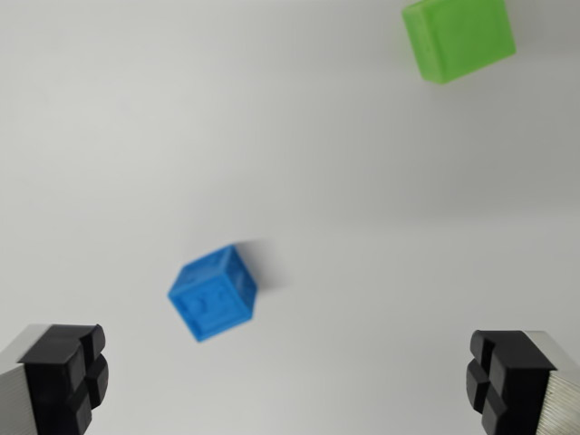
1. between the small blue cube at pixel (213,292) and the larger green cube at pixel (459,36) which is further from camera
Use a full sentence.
For the small blue cube at pixel (213,292) versus the larger green cube at pixel (459,36), the deeper object is the small blue cube.
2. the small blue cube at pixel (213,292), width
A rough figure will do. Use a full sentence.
Width-wise, the small blue cube at pixel (213,292) comes in at 74 mm.
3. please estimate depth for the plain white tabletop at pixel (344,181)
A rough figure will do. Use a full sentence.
The depth at the plain white tabletop at pixel (344,181) is 400 mm.
